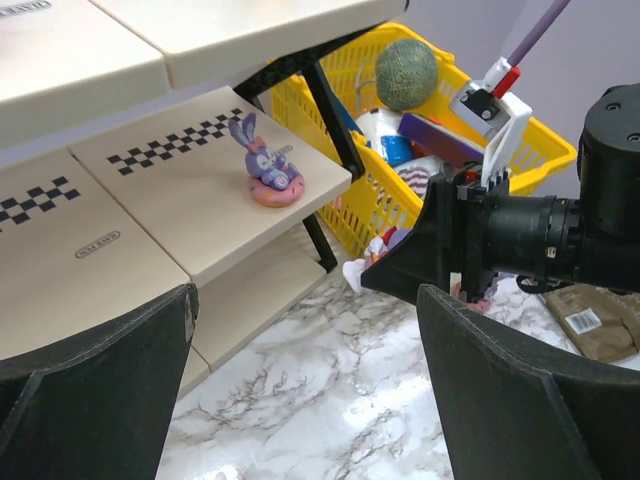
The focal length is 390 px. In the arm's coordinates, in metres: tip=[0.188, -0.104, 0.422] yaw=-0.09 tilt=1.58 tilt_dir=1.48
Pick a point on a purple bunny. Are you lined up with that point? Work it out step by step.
Purple bunny: pixel (270, 167)
Going straight down, the gripper lands at: (278, 428)
Error right in the picture ≈ -0.028 m
Error up in the picture ≈ 0.247 m
Picture right, in the arm's axes = (cos(yaw), sin(yaw)) = (cos(-0.09), sin(-0.09)) = (0.996, -0.090)
Picture up, in the arm's axes = (-sin(yaw), cos(yaw)) = (0.090, 0.996)
Move = error right × picture right + error up × picture up = -0.028 × (0.996, -0.090) + 0.247 × (0.090, 0.996) = (-0.006, 0.249) m
Target = tip + move = (0.188, -0.104) + (-0.006, 0.249) = (0.182, 0.145) m
Length of the move = √((-0.006)² + 0.249²) = 0.249 m
Lined up (within 0.02 m)? 0.249 ≥ 0.02, so no
